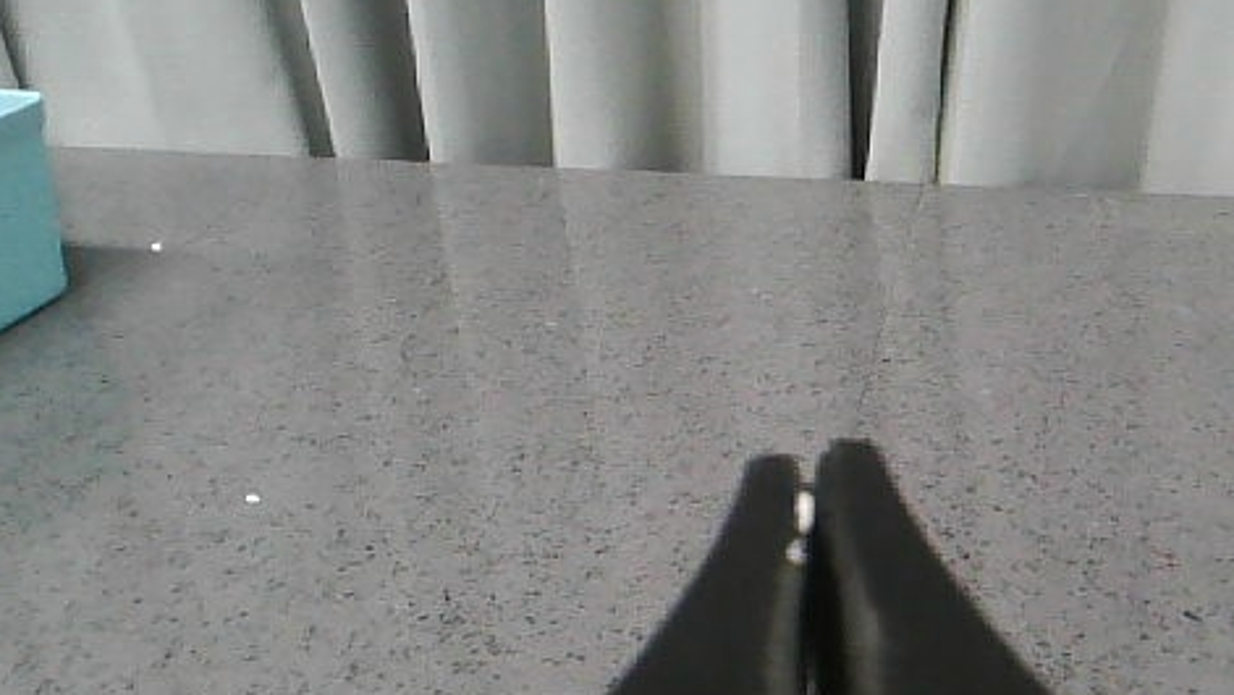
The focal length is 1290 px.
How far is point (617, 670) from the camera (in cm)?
39.9
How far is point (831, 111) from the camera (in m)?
0.755
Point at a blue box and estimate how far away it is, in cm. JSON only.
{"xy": [19, 247], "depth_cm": 61.4}
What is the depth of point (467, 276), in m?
0.660
